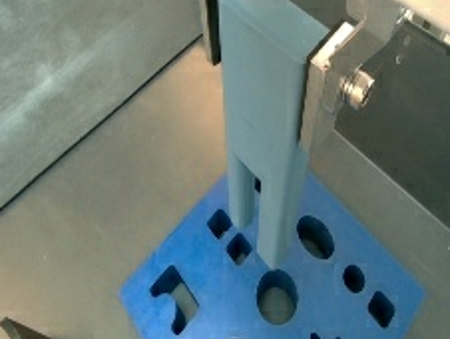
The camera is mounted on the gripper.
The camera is 38 cm above the table.
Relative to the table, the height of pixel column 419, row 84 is 12 cm.
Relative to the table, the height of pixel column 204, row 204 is 5 cm.
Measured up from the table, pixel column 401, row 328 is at 5 cm.
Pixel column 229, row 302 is 5 cm above the table.
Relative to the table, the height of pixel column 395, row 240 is 0 cm.
